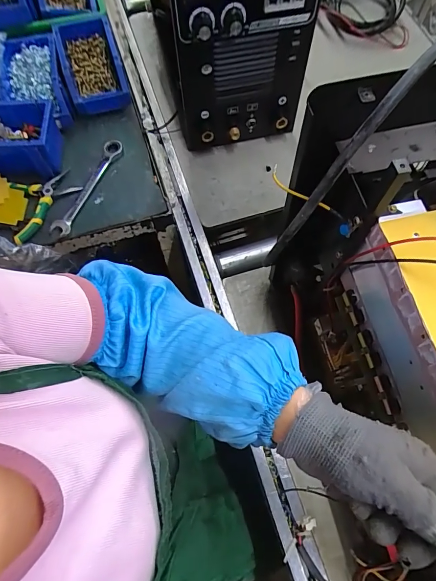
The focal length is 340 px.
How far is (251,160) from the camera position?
67.6cm

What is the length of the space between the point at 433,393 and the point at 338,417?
0.08 meters

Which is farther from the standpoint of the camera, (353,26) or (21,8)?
(353,26)

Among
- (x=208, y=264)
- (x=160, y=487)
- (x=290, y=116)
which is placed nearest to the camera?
(x=160, y=487)

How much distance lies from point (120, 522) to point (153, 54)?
0.91m

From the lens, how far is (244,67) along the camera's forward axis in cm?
56.6

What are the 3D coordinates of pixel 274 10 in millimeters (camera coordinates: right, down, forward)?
(76, -372, 500)

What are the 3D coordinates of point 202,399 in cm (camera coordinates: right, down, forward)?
(-1.2, 8.8, 26.5)

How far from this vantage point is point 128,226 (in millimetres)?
590

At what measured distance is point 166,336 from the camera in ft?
0.96

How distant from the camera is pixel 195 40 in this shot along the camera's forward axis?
20.01 inches

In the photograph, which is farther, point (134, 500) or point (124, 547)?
point (134, 500)

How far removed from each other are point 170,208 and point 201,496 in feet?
1.53

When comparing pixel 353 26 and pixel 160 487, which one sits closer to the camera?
pixel 160 487

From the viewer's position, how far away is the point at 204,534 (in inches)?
18.90

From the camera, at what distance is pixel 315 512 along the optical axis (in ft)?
1.35

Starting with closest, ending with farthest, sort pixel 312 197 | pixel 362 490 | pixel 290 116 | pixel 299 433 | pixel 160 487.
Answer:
pixel 362 490
pixel 299 433
pixel 160 487
pixel 312 197
pixel 290 116

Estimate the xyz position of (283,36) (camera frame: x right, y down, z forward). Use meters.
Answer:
(0.095, -0.365, 0.539)

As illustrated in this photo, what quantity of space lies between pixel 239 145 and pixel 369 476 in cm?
62.6

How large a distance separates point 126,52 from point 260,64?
0.40m

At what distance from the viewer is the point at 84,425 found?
237 millimetres

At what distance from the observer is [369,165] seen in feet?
1.03

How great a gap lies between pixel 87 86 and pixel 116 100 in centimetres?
5.9
